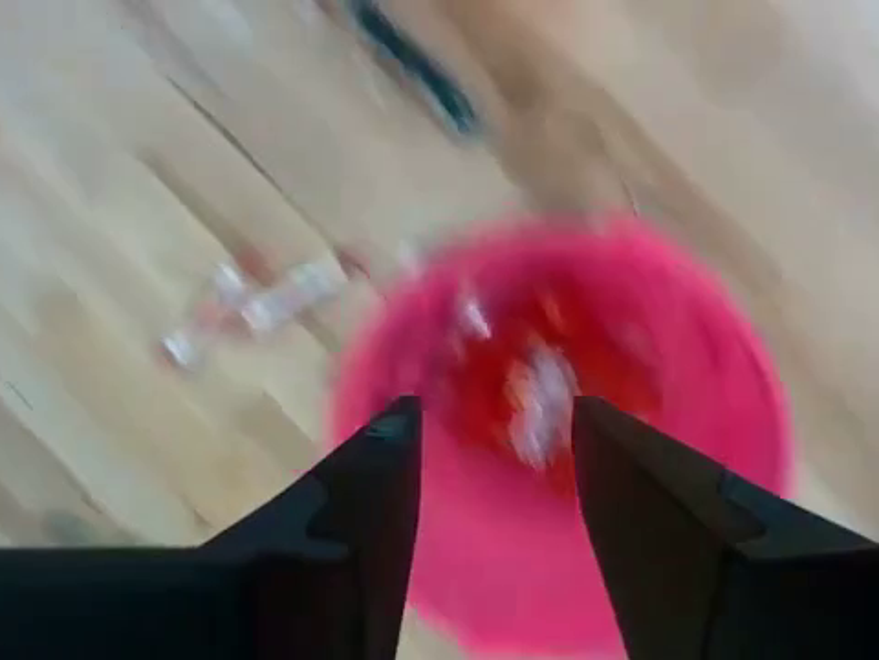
In this picture, the pink bucket at <559, 422> is left of the gripper or right?
Options: right | left
right
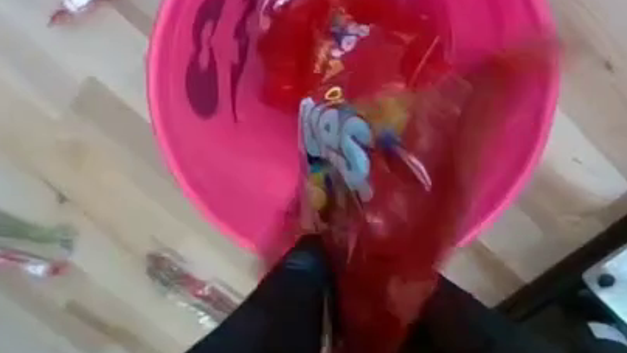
In this picture, the open pink bucket at <207, 187> is left of the gripper or right?
Options: right | left
left
